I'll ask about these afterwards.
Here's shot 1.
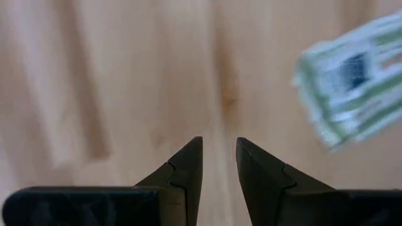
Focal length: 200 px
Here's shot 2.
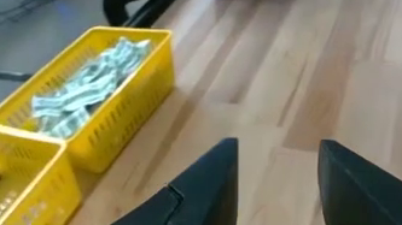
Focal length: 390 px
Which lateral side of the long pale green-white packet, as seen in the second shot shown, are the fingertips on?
right

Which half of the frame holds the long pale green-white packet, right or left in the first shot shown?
right

